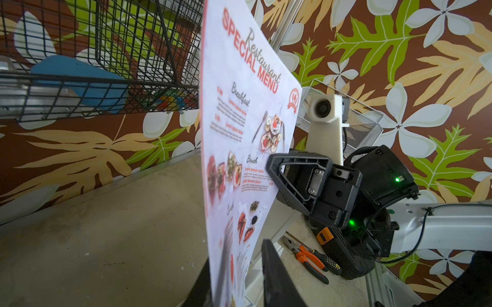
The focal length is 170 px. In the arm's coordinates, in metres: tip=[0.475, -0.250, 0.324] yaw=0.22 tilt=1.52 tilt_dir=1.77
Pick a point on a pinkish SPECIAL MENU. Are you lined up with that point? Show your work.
Pinkish SPECIAL MENU: at (250, 88)
Going straight down, the gripper lands: below the image
Offset right in the image ≈ -0.028 m
Offset up in the image ≈ 0.048 m
Image right, in the arm's axes = (cos(yaw), sin(yaw)) = (cos(0.22), sin(0.22)) = (0.976, 0.218)
Image up, in the arm's axes = (-sin(yaw), cos(yaw)) = (-0.218, 0.976)
Move = offset right × image right + offset up × image up = -0.028 × (0.976, 0.218) + 0.048 × (-0.218, 0.976) = (-0.038, 0.041) m
New position = tip + move = (0.475, -0.250) + (-0.038, 0.041) = (0.437, -0.209) m
Distance to move = √((-0.038)² + 0.041²) = 0.056 m
Lined up (within 0.02 m)? 0.056 ≥ 0.02, so no
